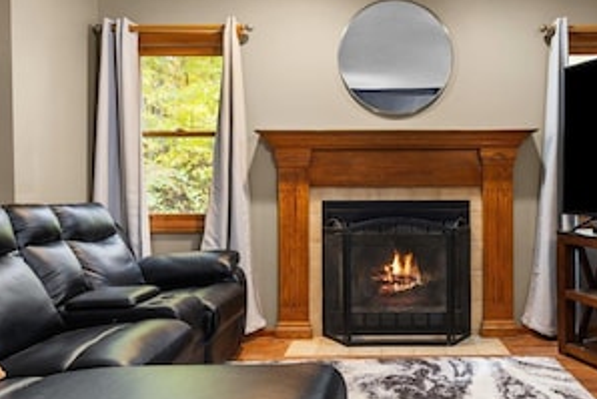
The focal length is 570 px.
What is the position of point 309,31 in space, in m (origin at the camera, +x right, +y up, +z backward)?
(0.11, 1.19, -4.03)

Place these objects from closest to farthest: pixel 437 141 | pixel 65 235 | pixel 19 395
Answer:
pixel 19 395 < pixel 65 235 < pixel 437 141

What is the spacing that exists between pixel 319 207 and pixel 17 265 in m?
1.94

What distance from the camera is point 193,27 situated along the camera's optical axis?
4074mm

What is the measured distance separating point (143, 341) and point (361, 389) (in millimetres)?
1185

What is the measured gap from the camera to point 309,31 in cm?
403

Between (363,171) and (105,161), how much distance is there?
1741mm

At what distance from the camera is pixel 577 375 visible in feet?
9.61

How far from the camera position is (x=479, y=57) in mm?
3853

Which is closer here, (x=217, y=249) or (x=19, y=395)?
(x=19, y=395)

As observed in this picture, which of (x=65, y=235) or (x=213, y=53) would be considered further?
(x=213, y=53)

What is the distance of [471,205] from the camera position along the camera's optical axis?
3826 mm

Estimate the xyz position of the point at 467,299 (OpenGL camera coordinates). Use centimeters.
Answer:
(120, -70, -381)

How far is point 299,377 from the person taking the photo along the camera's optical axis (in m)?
1.66

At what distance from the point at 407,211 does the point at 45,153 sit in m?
2.31

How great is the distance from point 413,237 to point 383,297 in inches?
18.4

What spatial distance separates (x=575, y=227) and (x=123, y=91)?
3185mm

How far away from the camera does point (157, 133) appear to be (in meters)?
4.32

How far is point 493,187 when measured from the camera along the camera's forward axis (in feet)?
12.3

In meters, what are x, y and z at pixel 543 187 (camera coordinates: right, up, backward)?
(1.71, 0.08, -3.68)

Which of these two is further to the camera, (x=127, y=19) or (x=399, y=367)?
(x=127, y=19)

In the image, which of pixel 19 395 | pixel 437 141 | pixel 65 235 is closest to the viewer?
pixel 19 395

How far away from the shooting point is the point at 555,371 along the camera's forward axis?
2.98 metres
